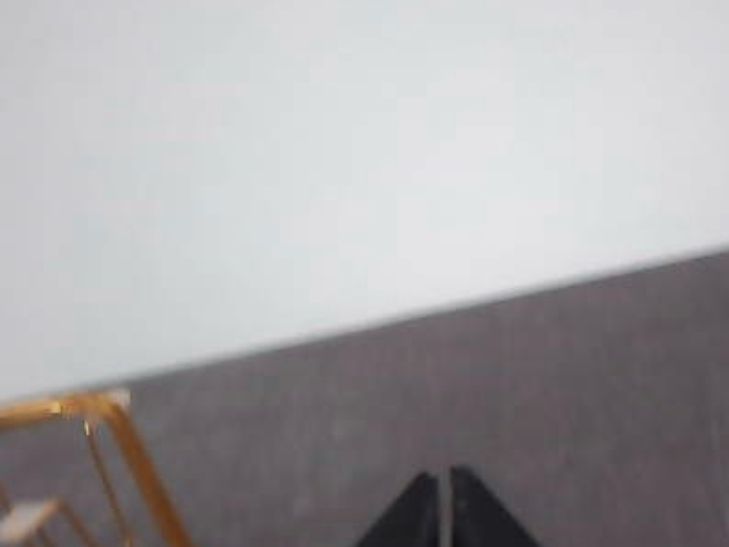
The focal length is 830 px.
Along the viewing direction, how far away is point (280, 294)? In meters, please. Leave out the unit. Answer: 0.817
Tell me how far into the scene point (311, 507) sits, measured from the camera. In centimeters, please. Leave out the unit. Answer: 56.7
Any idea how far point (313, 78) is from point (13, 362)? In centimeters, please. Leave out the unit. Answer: 42.9
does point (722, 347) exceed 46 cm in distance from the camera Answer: Yes.
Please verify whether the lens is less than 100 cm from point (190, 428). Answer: Yes.
